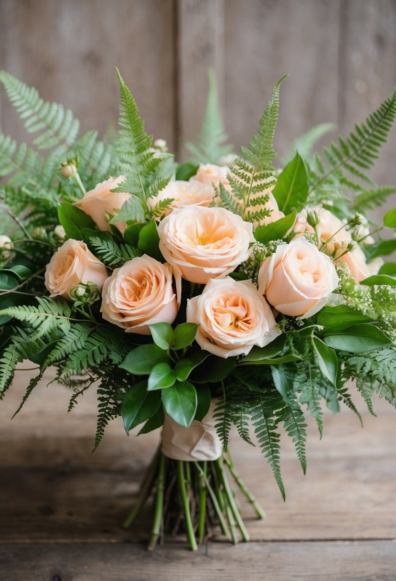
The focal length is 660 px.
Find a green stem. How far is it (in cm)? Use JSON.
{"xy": [158, 505], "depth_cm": 64.5}
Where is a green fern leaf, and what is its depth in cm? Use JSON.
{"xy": [211, 131], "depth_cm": 72.2}
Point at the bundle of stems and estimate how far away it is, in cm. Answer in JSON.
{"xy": [193, 500], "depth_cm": 65.8}
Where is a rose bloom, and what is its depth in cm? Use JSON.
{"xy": [204, 242], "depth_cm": 52.4}
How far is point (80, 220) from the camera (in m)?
0.58
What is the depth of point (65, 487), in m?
0.71
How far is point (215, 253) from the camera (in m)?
0.50
